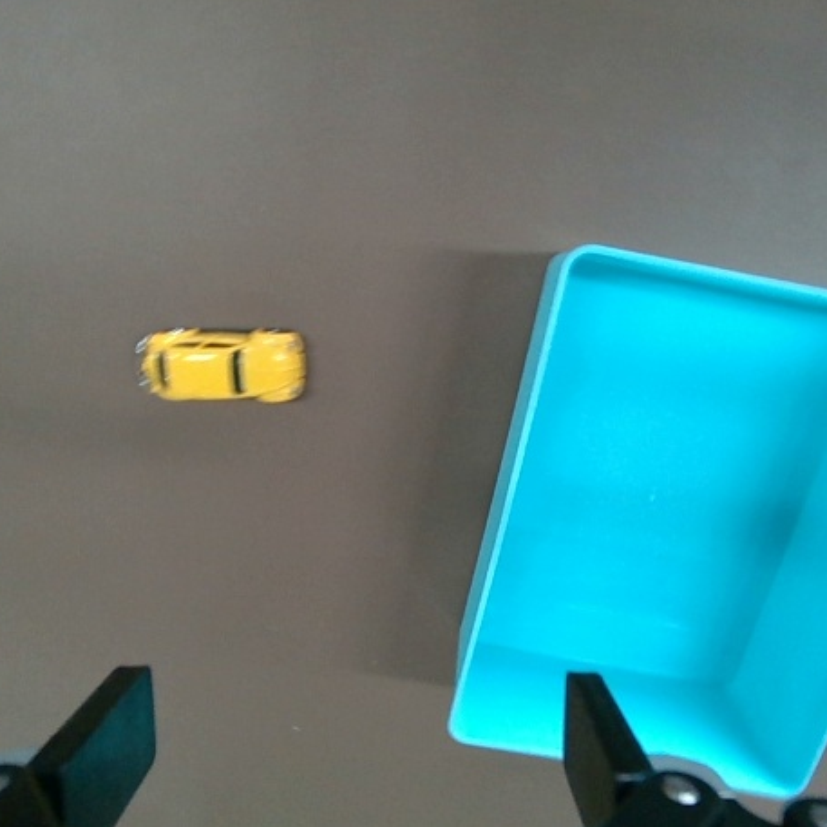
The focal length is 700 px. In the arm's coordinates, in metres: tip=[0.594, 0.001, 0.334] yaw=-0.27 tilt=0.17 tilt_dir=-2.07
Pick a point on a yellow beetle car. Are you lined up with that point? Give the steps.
Yellow beetle car: pixel (183, 364)
Going straight down, the gripper lands at: (410, 381)
Gap right in the image ≈ -0.144 m
Gap up in the image ≈ 0.019 m
Image right, in the arm's axes = (cos(yaw), sin(yaw)) = (cos(-0.27), sin(-0.27)) = (0.964, -0.267)
Image up, in the arm's axes = (-sin(yaw), cos(yaw)) = (0.267, 0.964)
Move = gap right × image right + gap up × image up = -0.144 × (0.964, -0.267) + 0.019 × (0.267, 0.964) = (-0.134, 0.057) m
Target = tip + move = (0.594, 0.001) + (-0.134, 0.057) = (0.460, 0.058) m
Distance to move = √((-0.134)² + 0.057²) = 0.146 m
Lined up (within 0.02 m)? 0.146 ≥ 0.02, so no
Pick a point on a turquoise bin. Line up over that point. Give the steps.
Turquoise bin: pixel (735, 447)
Going straight down, the gripper lands at: (410, 381)
Gap right in the image ≈ 0.229 m
Gap up in the image ≈ -0.048 m
Image right, in the arm's axes = (cos(yaw), sin(yaw)) = (cos(-0.27), sin(-0.27)) = (0.964, -0.267)
Image up, in the arm's axes = (-sin(yaw), cos(yaw)) = (0.267, 0.964)
Move = gap right × image right + gap up × image up = 0.229 × (0.964, -0.267) + (-0.048) × (0.267, 0.964) = (0.208, -0.107) m
Target = tip + move = (0.594, 0.001) + (0.208, -0.107) = (0.802, -0.106) m
Distance to move = √(0.208² + (-0.107)²) = 0.234 m
Lined up before the move (within 0.02 m)? 0.234 ≥ 0.02, so no
